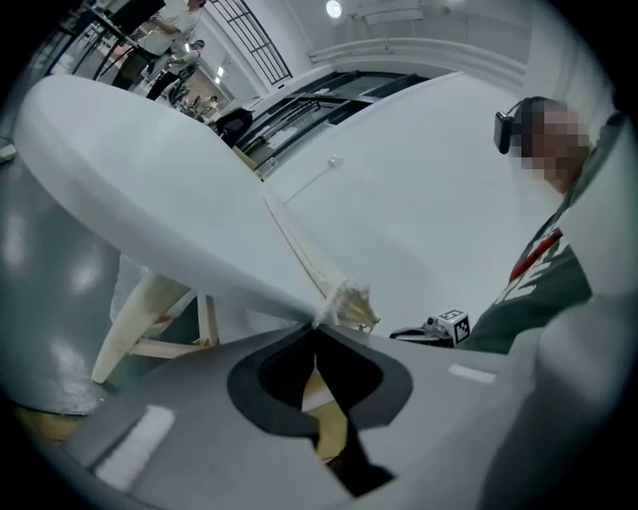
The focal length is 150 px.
Prompt: Give me the depth of the point at [367, 225].
Response: Around 79.1 cm

Prompt: Give me the depth of the point at [354, 135].
Response: Around 112.9 cm

Prompt: Give me the depth of the point at [362, 240].
Response: Around 76.9 cm

Prompt: Give me the depth of the point at [439, 221].
Response: Around 65.2 cm

Prompt: Give me the depth of the point at [329, 157].
Response: Around 110.8 cm

